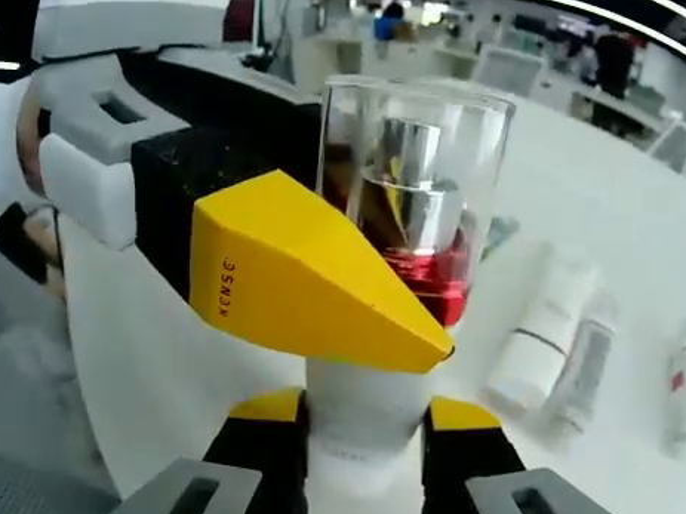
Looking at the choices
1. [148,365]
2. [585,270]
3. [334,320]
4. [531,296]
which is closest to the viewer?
[334,320]

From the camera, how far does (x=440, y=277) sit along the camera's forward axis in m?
0.061

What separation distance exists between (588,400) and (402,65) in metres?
2.813

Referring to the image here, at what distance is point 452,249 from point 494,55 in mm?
1796

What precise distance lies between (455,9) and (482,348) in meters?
4.501

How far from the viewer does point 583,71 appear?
233.1 centimetres

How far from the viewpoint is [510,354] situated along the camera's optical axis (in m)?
0.159

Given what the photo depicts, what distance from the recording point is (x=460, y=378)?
0.178 metres

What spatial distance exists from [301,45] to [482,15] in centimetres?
236.7

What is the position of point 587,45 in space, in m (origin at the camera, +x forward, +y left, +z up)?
(2.294, -2.965, 2.639)

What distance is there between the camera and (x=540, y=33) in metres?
2.587

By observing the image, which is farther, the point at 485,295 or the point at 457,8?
the point at 457,8

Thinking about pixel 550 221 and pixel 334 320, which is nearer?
pixel 334 320

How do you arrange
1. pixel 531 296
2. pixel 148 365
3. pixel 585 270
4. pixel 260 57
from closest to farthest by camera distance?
pixel 148 365
pixel 531 296
pixel 585 270
pixel 260 57

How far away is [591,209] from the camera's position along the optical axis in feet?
1.045

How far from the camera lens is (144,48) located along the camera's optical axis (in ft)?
0.242

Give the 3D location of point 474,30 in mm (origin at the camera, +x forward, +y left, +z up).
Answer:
(2997, -1641, 2934)

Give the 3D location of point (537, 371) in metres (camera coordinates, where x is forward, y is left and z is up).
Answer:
(0.146, -0.109, -0.067)

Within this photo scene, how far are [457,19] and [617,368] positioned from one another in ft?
14.624

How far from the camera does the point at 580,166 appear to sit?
421 millimetres

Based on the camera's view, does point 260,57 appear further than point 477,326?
Yes

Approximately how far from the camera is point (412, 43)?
7.315ft

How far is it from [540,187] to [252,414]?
16.62 inches
